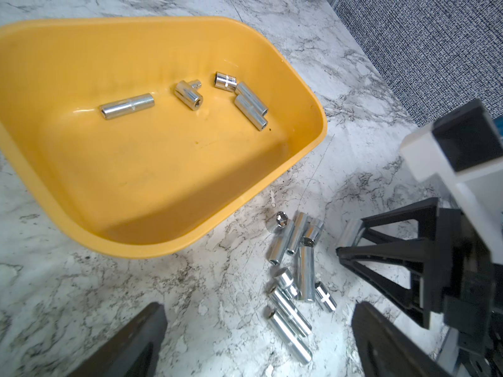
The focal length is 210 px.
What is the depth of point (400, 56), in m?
0.532
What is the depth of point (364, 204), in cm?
29.4
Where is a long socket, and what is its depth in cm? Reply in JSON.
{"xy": [306, 274], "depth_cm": 19.6}
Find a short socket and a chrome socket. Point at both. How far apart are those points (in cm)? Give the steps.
Short socket: at (327, 303), depth ≈ 20.2 cm
Chrome socket: at (126, 106), depth ≈ 18.6 cm
Gap in the image plane ≈ 24.9 cm
Depth gap = 20.2 − 18.6 = 1.6 cm
Distance = √(gap in the image plane² + depth gap²) = √(24.9² + 1.6²) = 25.0 cm
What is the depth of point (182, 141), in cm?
20.6
